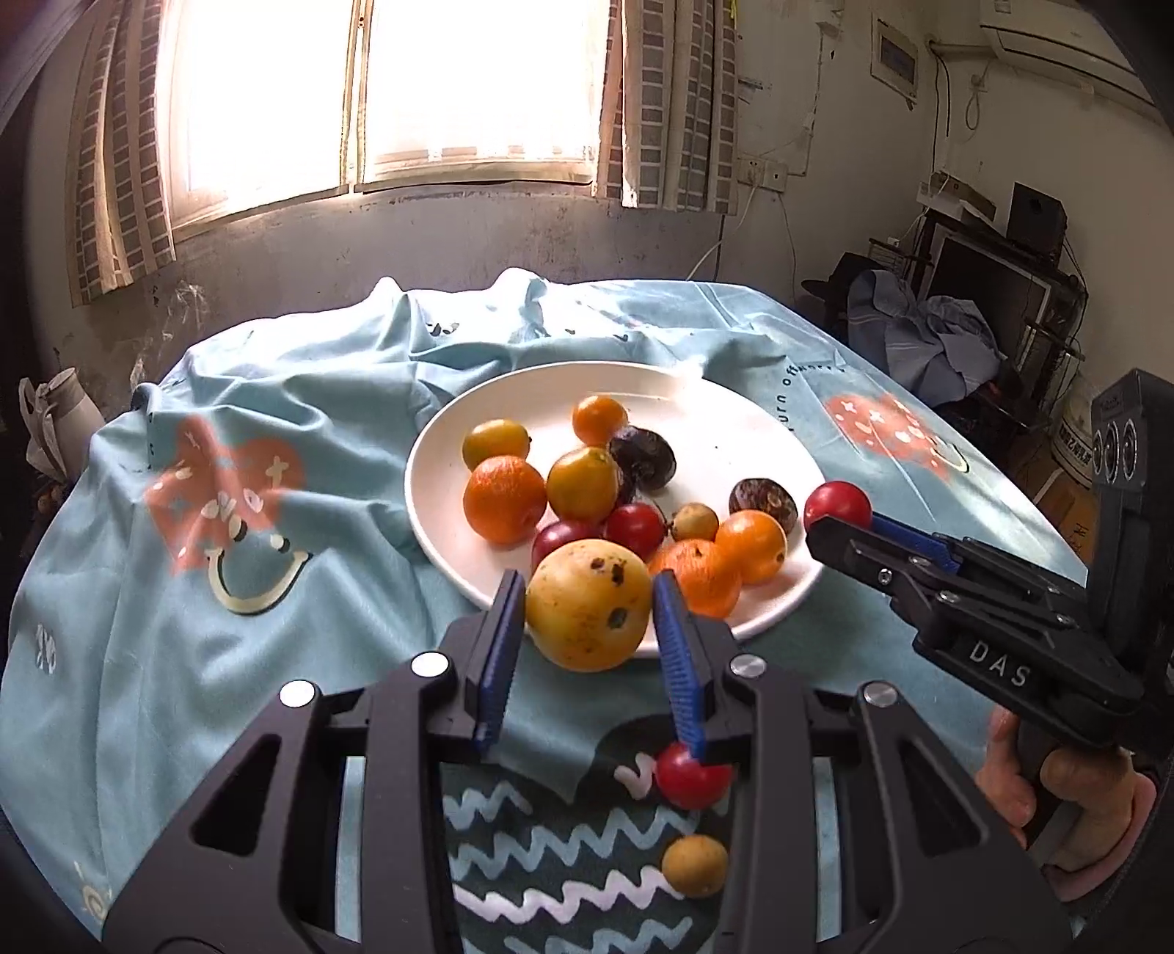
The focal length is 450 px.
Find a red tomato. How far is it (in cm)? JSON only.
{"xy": [695, 787], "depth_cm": 13.2}
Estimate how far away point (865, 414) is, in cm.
37.5
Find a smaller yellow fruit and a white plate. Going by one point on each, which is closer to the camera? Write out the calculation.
Smaller yellow fruit: pixel (495, 439), depth ≈ 26.3 cm
White plate: pixel (723, 439), depth ≈ 33.3 cm
Comparison: 26.3 < 33.3
Closer: smaller yellow fruit
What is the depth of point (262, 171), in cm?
61.9
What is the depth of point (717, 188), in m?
0.832
